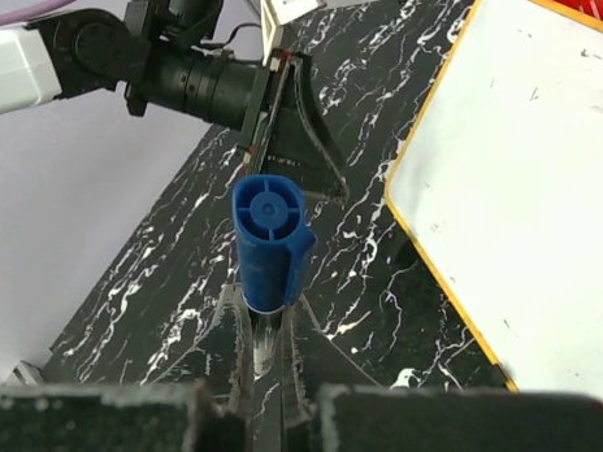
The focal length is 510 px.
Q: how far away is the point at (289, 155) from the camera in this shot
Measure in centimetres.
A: 41cm
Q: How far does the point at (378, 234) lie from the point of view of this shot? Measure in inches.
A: 20in
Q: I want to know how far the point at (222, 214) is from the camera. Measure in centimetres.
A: 69cm
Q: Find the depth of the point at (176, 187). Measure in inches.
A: 32in
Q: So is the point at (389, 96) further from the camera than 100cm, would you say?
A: no
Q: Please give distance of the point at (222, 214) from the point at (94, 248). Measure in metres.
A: 0.26m
